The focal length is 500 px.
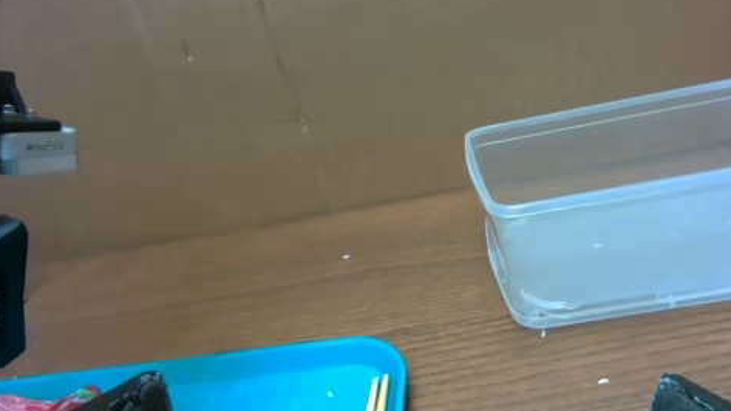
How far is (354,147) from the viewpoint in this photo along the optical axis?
24.29 inches

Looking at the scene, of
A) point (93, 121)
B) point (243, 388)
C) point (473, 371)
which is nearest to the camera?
point (473, 371)

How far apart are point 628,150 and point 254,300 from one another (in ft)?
1.297

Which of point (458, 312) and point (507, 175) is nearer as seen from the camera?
point (458, 312)

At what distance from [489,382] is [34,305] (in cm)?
56.1

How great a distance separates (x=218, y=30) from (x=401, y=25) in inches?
7.94

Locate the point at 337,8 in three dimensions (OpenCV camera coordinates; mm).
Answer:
(-29, -212, 547)

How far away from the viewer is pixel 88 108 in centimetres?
63.4

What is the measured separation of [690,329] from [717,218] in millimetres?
78

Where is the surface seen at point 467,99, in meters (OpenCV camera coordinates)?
(0.119, -0.122, 0.574)

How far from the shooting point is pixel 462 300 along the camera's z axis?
419 mm

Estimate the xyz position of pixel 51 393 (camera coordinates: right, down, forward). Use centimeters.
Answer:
(-26.0, 15.7, 43.5)

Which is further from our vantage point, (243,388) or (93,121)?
(93,121)

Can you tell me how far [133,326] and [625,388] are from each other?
0.452m

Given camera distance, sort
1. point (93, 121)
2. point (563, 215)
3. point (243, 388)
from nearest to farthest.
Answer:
point (563, 215) → point (243, 388) → point (93, 121)

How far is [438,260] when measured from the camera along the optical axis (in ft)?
1.606

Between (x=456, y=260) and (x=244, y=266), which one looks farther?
(x=244, y=266)

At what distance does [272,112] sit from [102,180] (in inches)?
9.94

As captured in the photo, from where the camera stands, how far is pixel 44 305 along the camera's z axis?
2.035ft

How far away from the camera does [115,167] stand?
66.7 cm

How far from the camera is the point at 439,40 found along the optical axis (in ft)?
1.800

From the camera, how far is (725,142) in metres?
0.456

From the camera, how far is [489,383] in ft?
1.080
